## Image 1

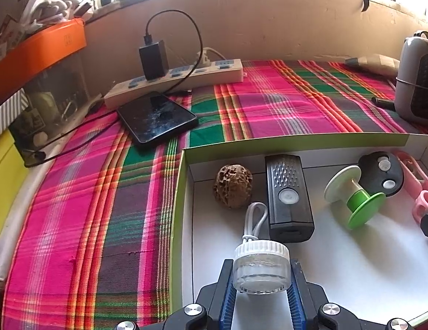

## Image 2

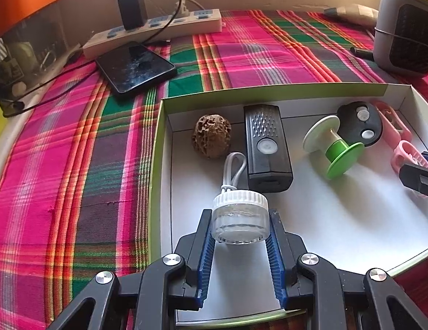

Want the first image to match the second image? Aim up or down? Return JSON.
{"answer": "down"}
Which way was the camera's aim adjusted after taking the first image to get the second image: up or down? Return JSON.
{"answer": "down"}
